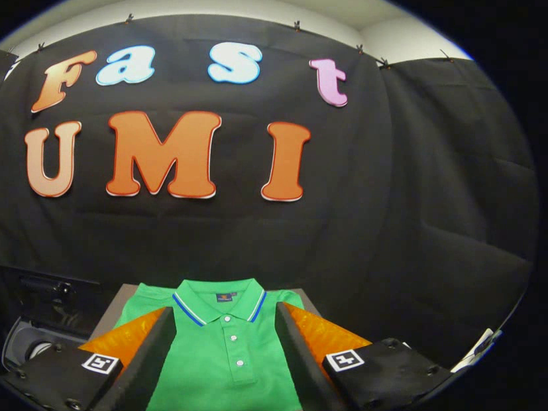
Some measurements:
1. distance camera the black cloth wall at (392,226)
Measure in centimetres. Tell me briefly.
The distance between the lens and the black cloth wall at (392,226) is 97.3 cm.
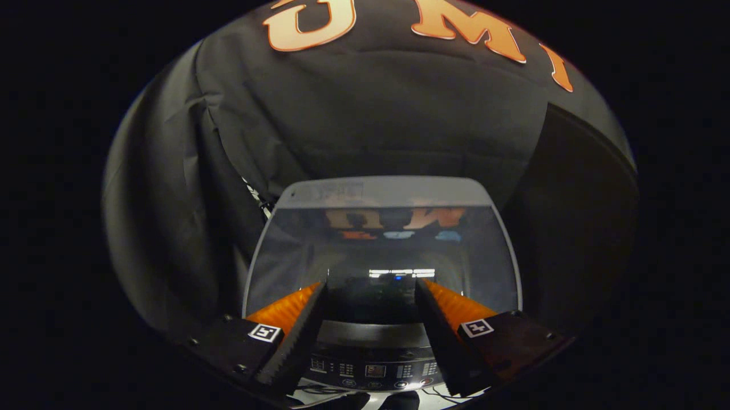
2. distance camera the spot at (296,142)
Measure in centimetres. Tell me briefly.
The distance between the lens and the spot at (296,142) is 55.8 cm.
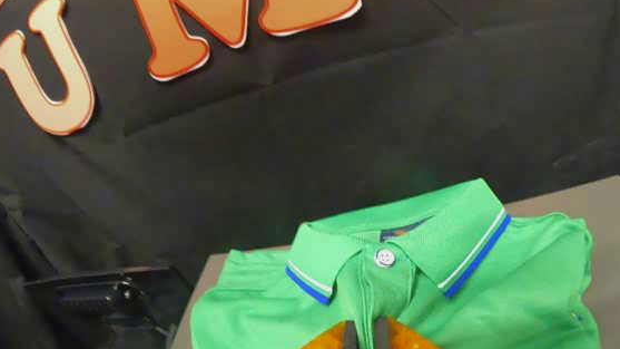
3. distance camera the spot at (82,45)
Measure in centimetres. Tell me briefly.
The distance between the lens and the spot at (82,45) is 53.7 cm.
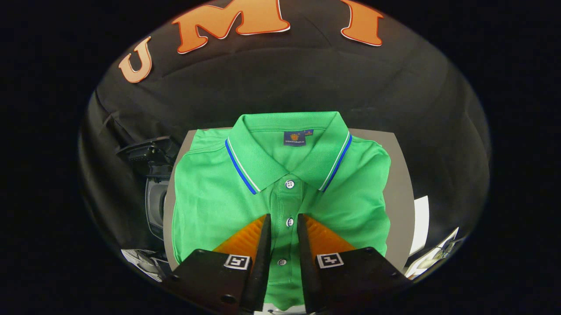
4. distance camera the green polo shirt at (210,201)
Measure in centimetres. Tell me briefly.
The distance between the lens and the green polo shirt at (210,201) is 13.8 cm.
